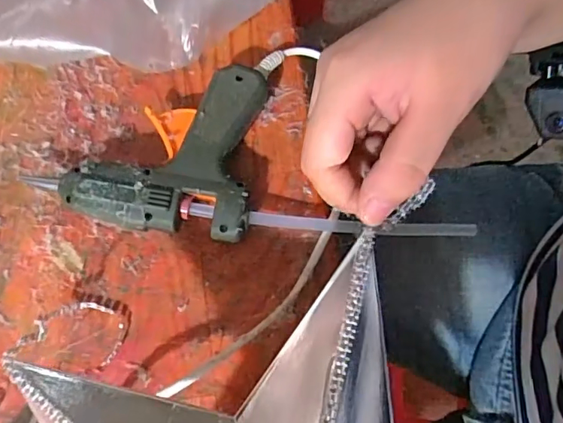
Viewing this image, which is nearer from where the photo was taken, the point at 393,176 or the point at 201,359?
the point at 393,176

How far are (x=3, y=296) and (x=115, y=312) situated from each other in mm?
68

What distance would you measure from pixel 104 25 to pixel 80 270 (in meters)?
0.142

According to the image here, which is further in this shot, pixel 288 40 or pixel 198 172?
pixel 288 40

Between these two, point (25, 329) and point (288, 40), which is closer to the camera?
point (25, 329)

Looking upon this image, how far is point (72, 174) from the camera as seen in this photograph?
0.944 ft

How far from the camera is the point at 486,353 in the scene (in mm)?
404

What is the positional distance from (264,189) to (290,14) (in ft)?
0.423

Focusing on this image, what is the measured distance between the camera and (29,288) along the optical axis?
295 millimetres

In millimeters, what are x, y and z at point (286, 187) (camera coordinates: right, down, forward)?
(3, -15, 316)

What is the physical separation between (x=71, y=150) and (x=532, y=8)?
27.3cm

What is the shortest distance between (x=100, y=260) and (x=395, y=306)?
24.4cm

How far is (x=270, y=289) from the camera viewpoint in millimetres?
299

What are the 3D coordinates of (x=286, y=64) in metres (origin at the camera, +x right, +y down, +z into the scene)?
(0.003, -0.100, 0.336)

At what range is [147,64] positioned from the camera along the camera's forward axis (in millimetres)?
267

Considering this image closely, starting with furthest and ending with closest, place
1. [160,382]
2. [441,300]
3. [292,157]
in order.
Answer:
[441,300]
[292,157]
[160,382]

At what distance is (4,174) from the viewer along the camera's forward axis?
31.5 cm

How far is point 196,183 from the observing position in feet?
0.949

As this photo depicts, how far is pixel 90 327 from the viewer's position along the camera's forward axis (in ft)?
0.951

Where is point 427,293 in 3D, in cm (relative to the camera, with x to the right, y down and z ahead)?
(12.2, 6.8, 41.5)

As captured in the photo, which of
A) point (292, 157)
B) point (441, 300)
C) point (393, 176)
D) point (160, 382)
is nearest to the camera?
point (393, 176)

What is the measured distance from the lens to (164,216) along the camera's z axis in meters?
0.284

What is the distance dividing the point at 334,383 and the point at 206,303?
122 mm
